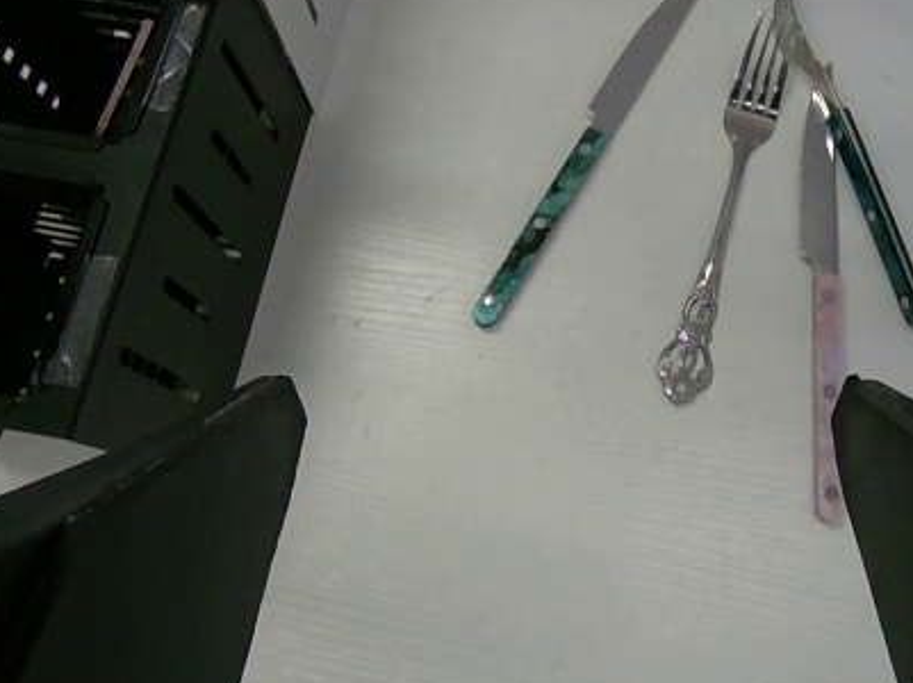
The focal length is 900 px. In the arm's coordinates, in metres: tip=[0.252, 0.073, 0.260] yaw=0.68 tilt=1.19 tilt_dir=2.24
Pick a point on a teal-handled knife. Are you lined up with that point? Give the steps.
Teal-handled knife: at (627, 80)
Going straight down, the gripper lands at: (552, 515)
Gap right in the image ≈ 0.037 m
Gap up in the image ≈ 0.218 m
Image right, in the arm's axes = (cos(yaw), sin(yaw)) = (cos(0.68), sin(0.68)) = (0.778, 0.629)
Image up, in the arm's axes = (-sin(yaw), cos(yaw)) = (-0.629, 0.778)
Move = gap right × image right + gap up × image up = 0.037 × (0.778, 0.629) + 0.218 × (-0.629, 0.778) = (-0.108, 0.193) m
Goal = tip + move = (0.252, 0.073) + (-0.108, 0.193) = (0.144, 0.266) m
Length of the move = √((-0.108)² + 0.193²) = 0.221 m
Lined up (within 0.02 m)? 0.221 ≥ 0.02, so no
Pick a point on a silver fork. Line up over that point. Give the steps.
Silver fork: at (754, 105)
Going straight down, the gripper lands at: (552, 515)
Gap right in the image ≈ 0.103 m
Gap up in the image ≈ 0.204 m
Image right, in the arm's axes = (cos(yaw), sin(yaw)) = (cos(0.68), sin(0.68)) = (0.778, 0.629)
Image up, in the arm's axes = (-sin(yaw), cos(yaw)) = (-0.629, 0.778)
Move = gap right × image right + gap up × image up = 0.103 × (0.778, 0.629) + 0.204 × (-0.629, 0.778) = (-0.048, 0.223) m
Goal = tip + move = (0.252, 0.073) + (-0.048, 0.223) = (0.204, 0.296) m
Length of the move = √((-0.048)² + 0.223²) = 0.228 m
Lined up to begin with (within 0.02 m)? 0.228 ≥ 0.02, so no
